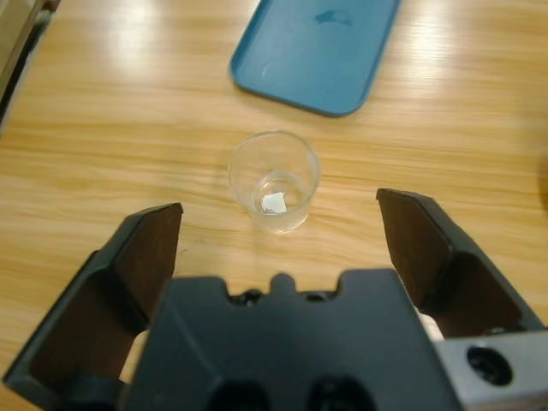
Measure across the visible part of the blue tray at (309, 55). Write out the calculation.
Physical size ≈ 17.5 cm
Opposite edges: (249, 22), (379, 62)
Size in the image = √((379 − 249)² + (62 − 22)²) = 136 px
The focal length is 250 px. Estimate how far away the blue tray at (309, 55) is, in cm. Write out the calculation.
Depth = focal length × physical size / size in the image = 250 × 17.5 / 136 = 32.2 cm
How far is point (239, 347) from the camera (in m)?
0.047
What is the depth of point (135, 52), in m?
0.344
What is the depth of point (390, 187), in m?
0.274
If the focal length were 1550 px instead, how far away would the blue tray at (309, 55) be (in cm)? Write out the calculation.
Depth = focal length × physical size / size in the image = 1550 × 17.5 / 136 = 199.4 cm
